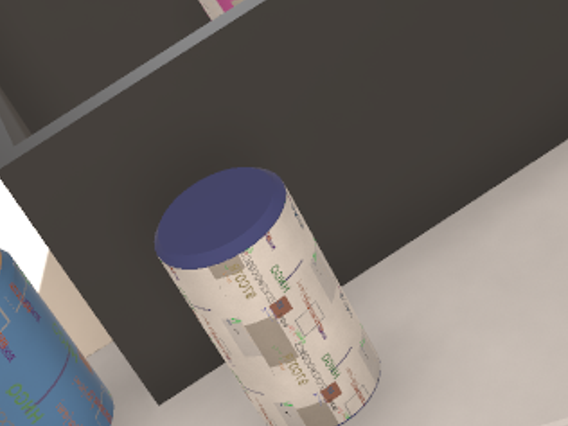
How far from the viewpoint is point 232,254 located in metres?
0.485

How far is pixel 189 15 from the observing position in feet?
2.592

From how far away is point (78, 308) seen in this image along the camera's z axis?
71.6cm

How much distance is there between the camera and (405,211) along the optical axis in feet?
2.042

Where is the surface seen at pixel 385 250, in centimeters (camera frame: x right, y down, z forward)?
(5.5, 2.0, 62.9)

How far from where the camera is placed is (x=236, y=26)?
536 mm

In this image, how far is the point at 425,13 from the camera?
574 millimetres

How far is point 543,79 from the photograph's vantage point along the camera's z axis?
24.43 inches

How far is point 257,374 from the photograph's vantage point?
52.9cm

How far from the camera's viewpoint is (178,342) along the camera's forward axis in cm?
60.2

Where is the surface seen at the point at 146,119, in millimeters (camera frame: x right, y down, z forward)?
(-66, -45, 539)
